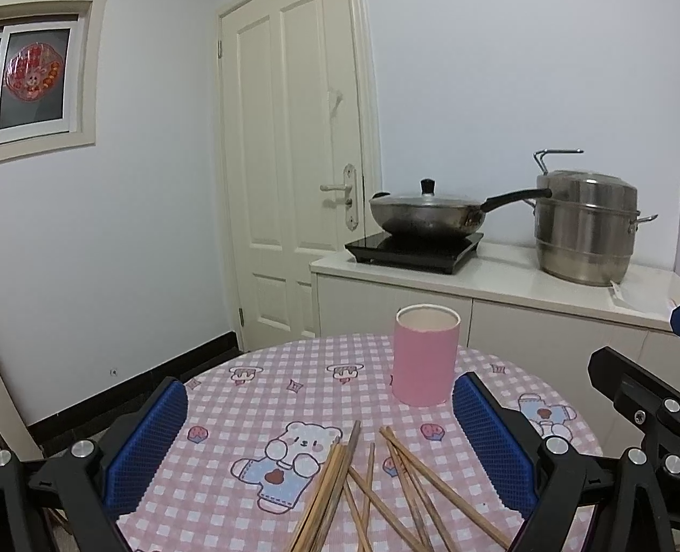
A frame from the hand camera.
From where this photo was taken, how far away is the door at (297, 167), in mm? 1385 millimeters
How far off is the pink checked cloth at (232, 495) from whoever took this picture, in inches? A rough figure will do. 10 inches
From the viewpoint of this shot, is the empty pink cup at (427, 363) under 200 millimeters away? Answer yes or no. no
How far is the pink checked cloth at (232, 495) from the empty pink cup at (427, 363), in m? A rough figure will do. 0.26 meters
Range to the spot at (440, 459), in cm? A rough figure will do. 30 centimeters
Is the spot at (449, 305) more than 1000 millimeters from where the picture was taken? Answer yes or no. no
